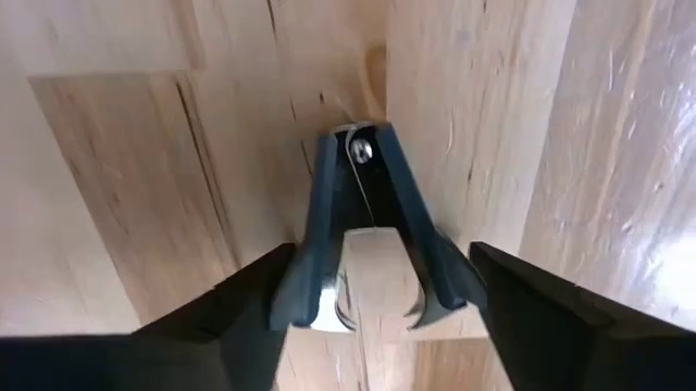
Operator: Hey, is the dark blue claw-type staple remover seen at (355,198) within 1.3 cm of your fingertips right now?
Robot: no
